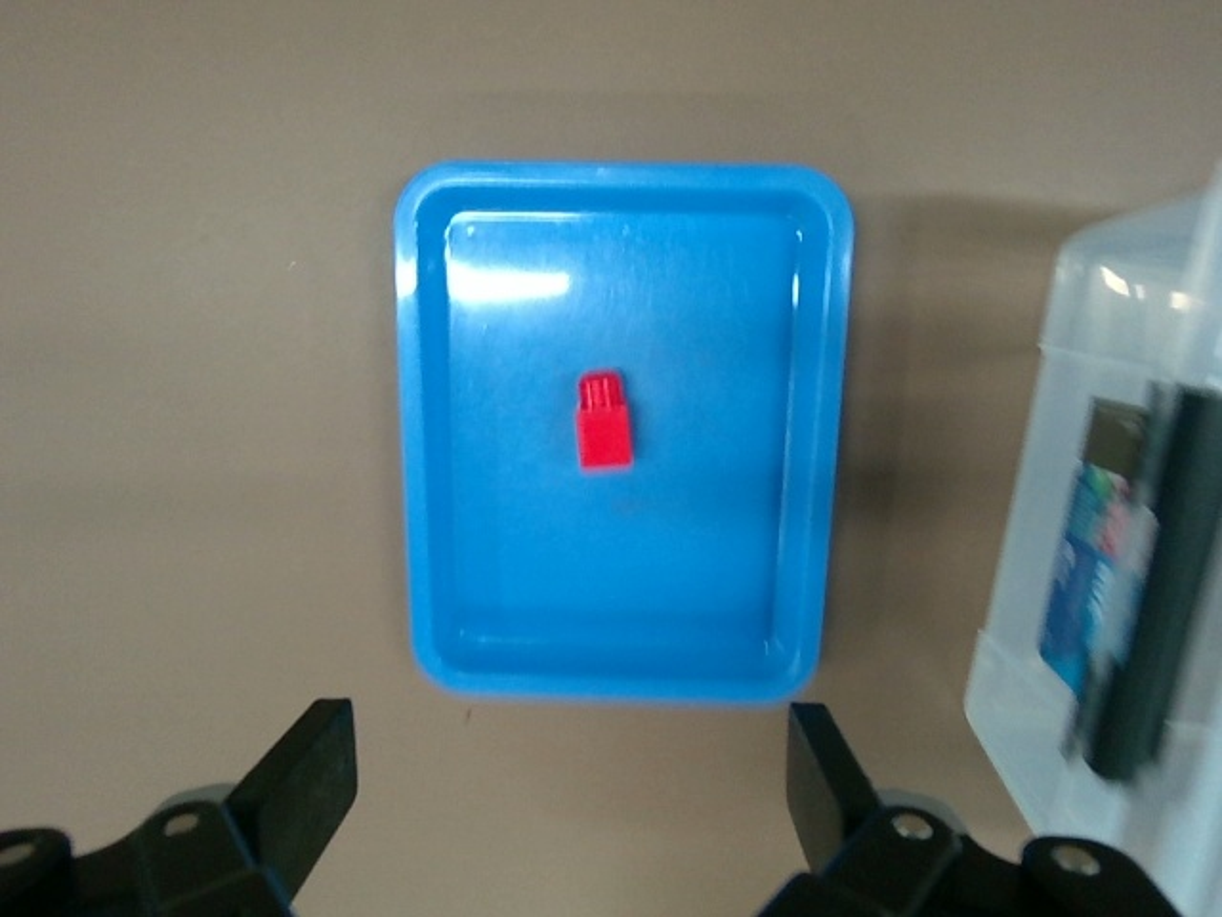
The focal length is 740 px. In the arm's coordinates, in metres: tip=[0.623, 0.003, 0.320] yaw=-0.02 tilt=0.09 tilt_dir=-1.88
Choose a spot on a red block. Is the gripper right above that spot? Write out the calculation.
Red block: pixel (606, 419)
Going straight down, the gripper lands at: (614, 475)
Error right in the image ≈ -0.003 m
Error up in the image ≈ 0.041 m
Image right, in the arm's axes = (cos(yaw), sin(yaw)) = (cos(-0.02), sin(-0.02)) = (1.000, -0.020)
Image up, in the arm's axes = (-sin(yaw), cos(yaw)) = (0.020, 1.000)
Move = error right × image right + error up × image up = -0.003 × (1.000, -0.020) + 0.041 × (0.020, 1.000) = (-0.002, 0.041) m
Goal = tip + move = (0.623, 0.003) + (-0.002, 0.041) = (0.621, 0.044) m
Distance to move = √((-0.002)² + 0.041²) = 0.041 m
Lined up (within 0.02 m)? 0.041 ≥ 0.02, so no
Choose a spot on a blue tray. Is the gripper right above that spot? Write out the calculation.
Blue tray: pixel (432, 459)
Going straight down, the gripper lands at: (614, 475)
Error right in the image ≈ -0.113 m
Error up in the image ≈ 0.016 m
Image right, in the arm's axes = (cos(yaw), sin(yaw)) = (cos(-0.02), sin(-0.02)) = (1.000, -0.020)
Image up, in the arm's axes = (-sin(yaw), cos(yaw)) = (0.020, 1.000)
Move = error right × image right + error up × image up = -0.113 × (1.000, -0.020) + 0.016 × (0.020, 1.000) = (-0.113, 0.018) m
Goal = tip + move = (0.623, 0.003) + (-0.113, 0.018) = (0.510, 0.021) m
Distance to move = √((-0.113)² + 0.018²) = 0.114 m
Lined up (within 0.02 m)? 0.114 ≥ 0.02, so no
